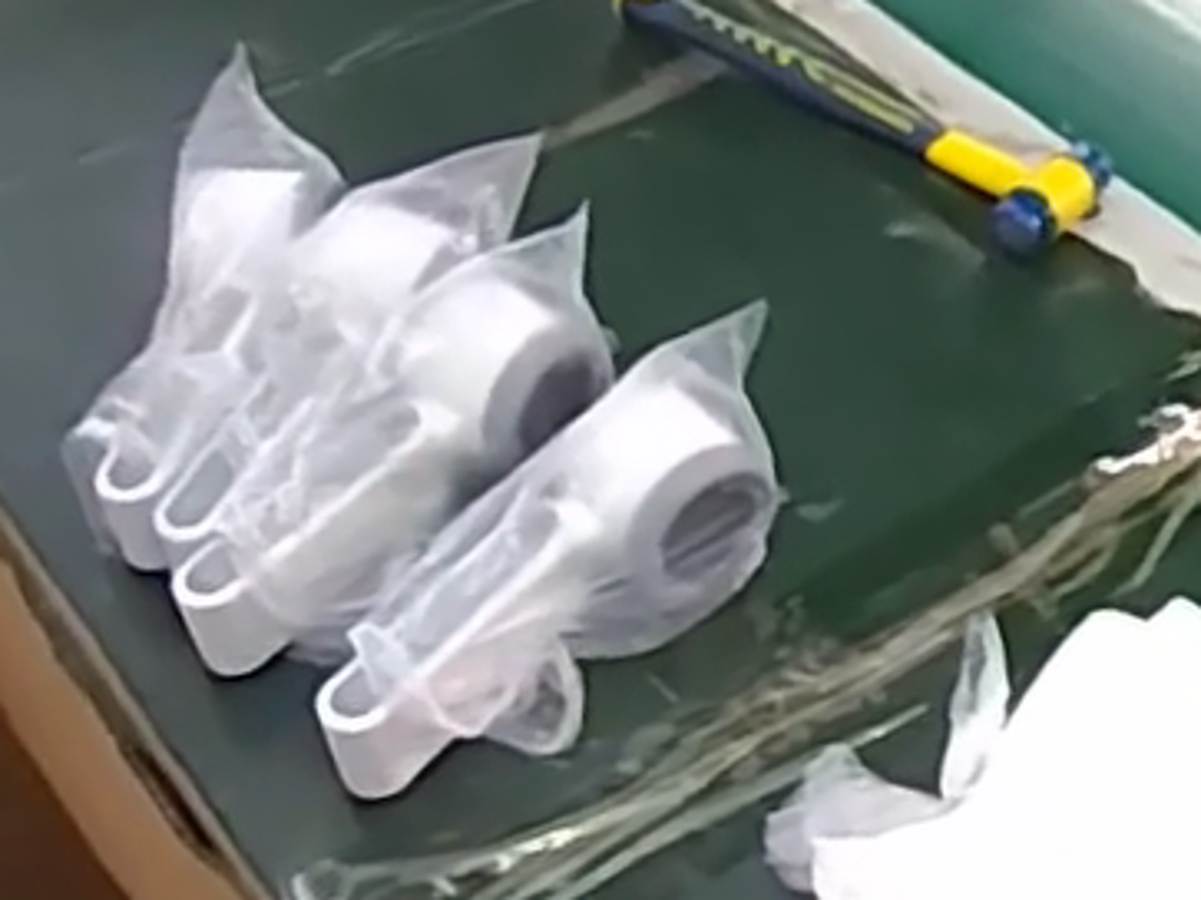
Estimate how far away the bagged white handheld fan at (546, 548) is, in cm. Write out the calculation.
Opposite edges: (317, 718), (765, 304)
Real size ≈ 19.3 cm
Size in the image = √((765 − 317)² + (718 − 304)²) = 610 px
Focal length ≈ 1890 px
Depth = focal length × real size ÷ size in the image = 1890 × 19.3 ÷ 610 = 59.8 cm
